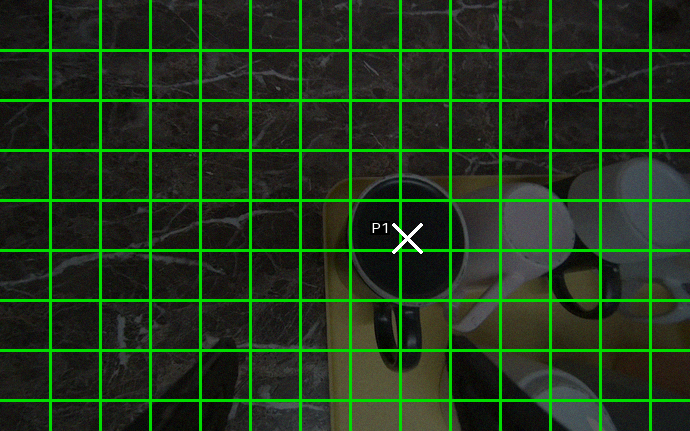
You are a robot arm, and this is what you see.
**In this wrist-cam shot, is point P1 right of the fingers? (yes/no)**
Yes

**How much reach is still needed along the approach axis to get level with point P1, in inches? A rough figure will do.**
3 inches

